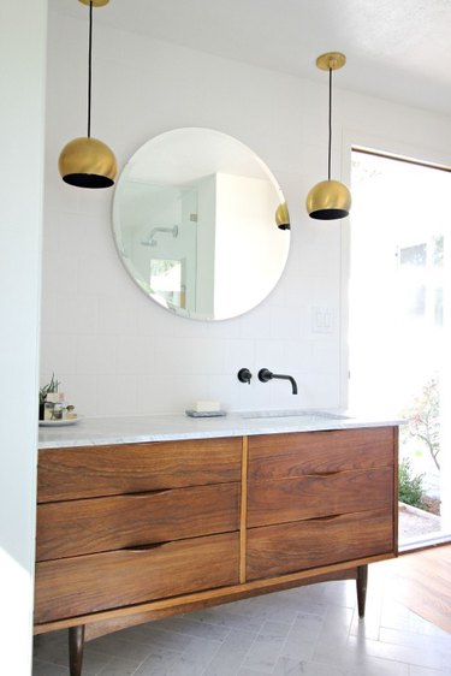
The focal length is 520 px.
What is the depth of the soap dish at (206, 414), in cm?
223.8
